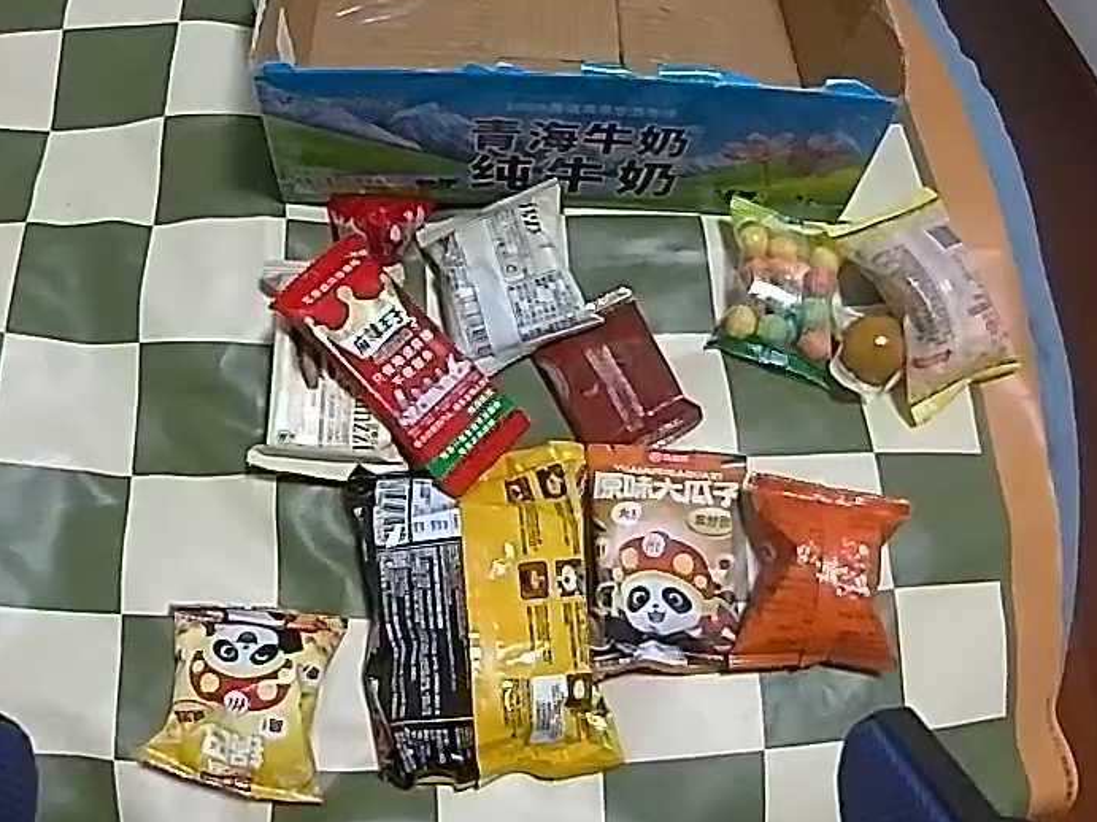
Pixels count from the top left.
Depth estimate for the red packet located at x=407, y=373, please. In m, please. 0.417 metres
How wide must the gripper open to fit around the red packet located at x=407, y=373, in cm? 4.5 centimetres
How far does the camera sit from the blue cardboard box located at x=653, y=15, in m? 0.510 metres
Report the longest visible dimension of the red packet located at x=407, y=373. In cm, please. 12.1 centimetres
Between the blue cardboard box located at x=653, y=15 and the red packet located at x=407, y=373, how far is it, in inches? 10.6 inches
